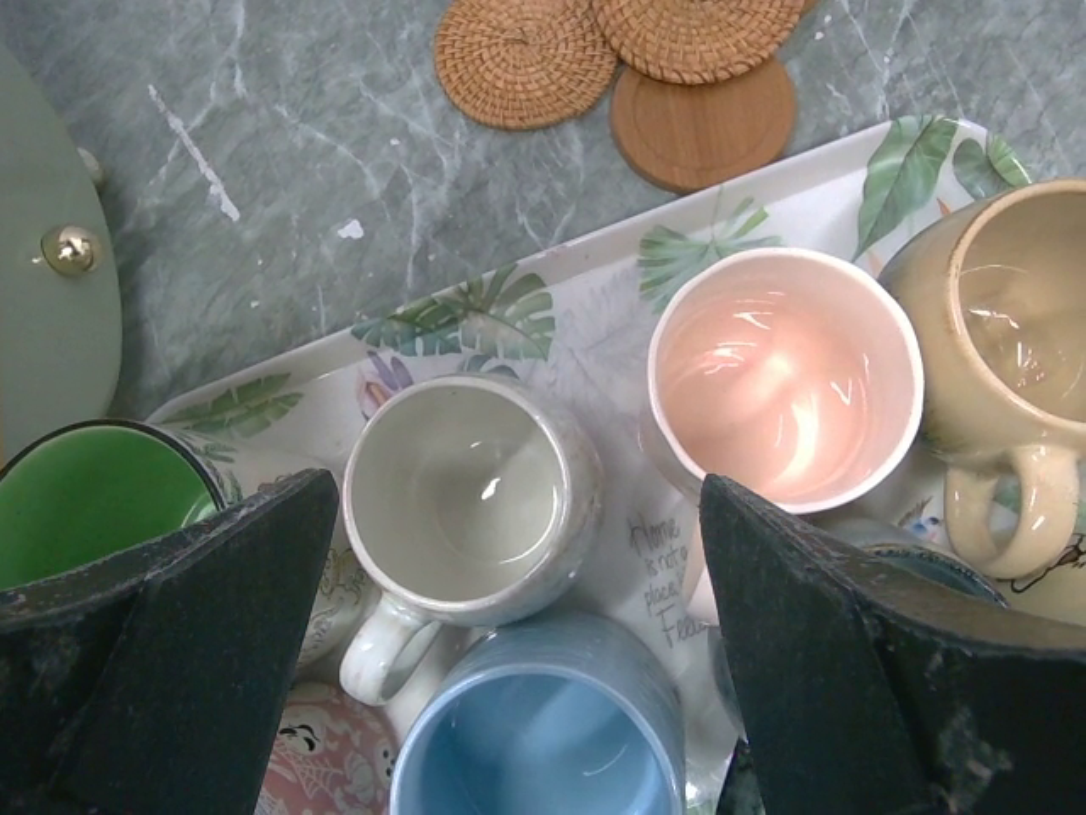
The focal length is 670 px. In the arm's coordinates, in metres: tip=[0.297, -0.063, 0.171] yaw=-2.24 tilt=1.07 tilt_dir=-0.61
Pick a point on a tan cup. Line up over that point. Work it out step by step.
Tan cup: at (990, 284)
Going straight down, the gripper lands at: (571, 510)
Error right in the picture: about 0.170 m
Error up in the picture: about 0.095 m
Picture right, in the arm's axes = (cos(yaw), sin(yaw)) = (cos(-2.24), sin(-2.24)) = (-0.620, -0.784)
Picture up, in the arm's axes = (-sin(yaw), cos(yaw)) = (0.784, -0.620)
Move = error right * picture right + error up * picture up = 0.170 * (-0.620, -0.784) + 0.095 * (0.784, -0.620) = (-0.031, -0.192) m
Goal = tip + move = (0.297, -0.063) + (-0.031, -0.192) = (0.266, -0.255) m
Distance to move = sqrt((-0.031)^2 + (-0.192)^2) = 0.194 m
Already lined up (within 0.02 m)? 0.194 >= 0.02, so no
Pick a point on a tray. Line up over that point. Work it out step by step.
Tray: at (564, 318)
Going straight down, the gripper lands at: (571, 510)
Error right in the picture: about -0.010 m
Error up in the picture: about 0.095 m
Picture right, in the arm's axes = (cos(yaw), sin(yaw)) = (cos(-2.24), sin(-2.24)) = (-0.620, -0.784)
Picture up, in the arm's axes = (-sin(yaw), cos(yaw)) = (0.784, -0.620)
Move = error right * picture right + error up * picture up = -0.010 * (-0.620, -0.784) + 0.095 * (0.784, -0.620) = (0.081, -0.051) m
Goal = tip + move = (0.297, -0.063) + (0.081, -0.051) = (0.378, -0.114) m
Distance to move = sqrt(0.081^2 + (-0.051)^2) = 0.096 m
Already lined up (within 0.02 m)? 0.096 >= 0.02, so no
